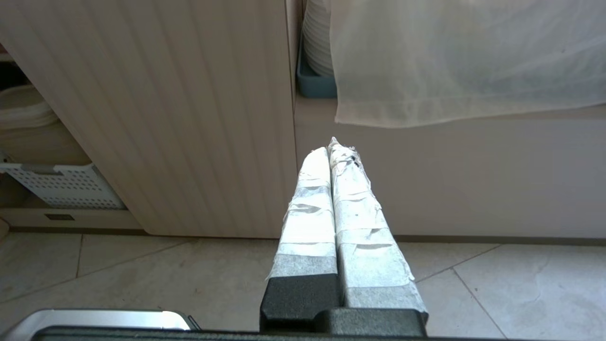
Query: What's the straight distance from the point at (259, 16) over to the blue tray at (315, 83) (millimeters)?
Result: about 173 mm
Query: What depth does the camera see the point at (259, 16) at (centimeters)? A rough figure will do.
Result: about 37 cm
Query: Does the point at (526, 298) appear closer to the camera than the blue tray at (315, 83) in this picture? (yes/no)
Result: no
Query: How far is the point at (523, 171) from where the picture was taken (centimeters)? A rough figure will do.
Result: about 56 cm
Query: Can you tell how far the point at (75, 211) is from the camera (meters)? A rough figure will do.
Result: about 0.77 m
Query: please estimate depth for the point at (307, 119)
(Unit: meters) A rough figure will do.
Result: about 0.51 m
